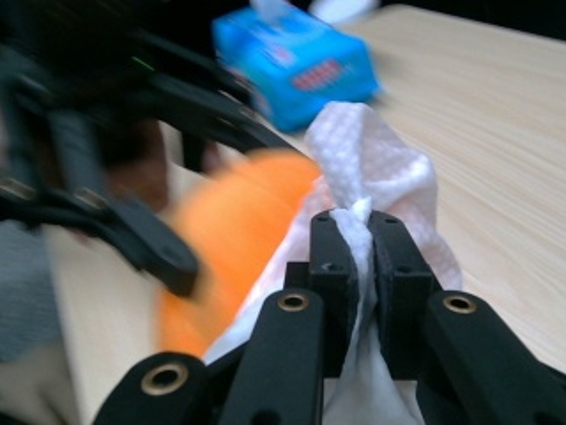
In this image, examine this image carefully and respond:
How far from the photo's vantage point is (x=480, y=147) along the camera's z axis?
1.059ft

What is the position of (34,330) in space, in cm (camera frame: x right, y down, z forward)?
(-67.6, 32.2, 110.5)

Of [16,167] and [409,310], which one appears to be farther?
[16,167]

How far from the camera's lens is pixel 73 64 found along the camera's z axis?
6.71 inches

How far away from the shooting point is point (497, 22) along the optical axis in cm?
133.2

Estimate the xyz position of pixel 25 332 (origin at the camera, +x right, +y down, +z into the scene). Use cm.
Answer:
(-70.1, 32.7, 110.8)

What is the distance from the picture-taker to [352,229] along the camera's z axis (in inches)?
3.76

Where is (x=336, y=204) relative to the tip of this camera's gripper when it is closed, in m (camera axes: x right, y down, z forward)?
(-0.001, -0.009, 0.010)

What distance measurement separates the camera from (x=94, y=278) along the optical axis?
0.949 feet

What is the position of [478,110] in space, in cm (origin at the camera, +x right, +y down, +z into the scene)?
(19.4, -10.1, 36.6)

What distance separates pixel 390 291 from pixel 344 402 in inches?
1.00

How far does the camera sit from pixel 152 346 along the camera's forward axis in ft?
0.783

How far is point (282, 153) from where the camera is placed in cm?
15.4

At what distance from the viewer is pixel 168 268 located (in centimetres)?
10.4

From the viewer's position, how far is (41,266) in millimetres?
1287

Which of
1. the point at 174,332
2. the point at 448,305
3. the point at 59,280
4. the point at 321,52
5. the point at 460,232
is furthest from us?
the point at 321,52

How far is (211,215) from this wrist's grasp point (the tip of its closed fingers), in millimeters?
43

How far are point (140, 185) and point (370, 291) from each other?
0.539 ft

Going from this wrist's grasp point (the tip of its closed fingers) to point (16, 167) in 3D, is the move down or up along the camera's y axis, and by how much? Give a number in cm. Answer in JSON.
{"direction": "up", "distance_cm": 2.2}

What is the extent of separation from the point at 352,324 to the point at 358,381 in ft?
0.038

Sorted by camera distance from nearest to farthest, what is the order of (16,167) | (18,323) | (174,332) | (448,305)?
(448,305)
(174,332)
(16,167)
(18,323)

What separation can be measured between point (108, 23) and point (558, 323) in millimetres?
269

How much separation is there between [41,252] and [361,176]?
1.477m

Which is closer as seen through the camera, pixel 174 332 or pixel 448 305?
pixel 448 305

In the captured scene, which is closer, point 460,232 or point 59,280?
point 460,232

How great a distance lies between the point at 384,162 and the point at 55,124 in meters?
0.127

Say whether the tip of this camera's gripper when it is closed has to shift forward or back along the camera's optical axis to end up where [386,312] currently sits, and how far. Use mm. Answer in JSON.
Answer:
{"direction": "back", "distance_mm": 36}
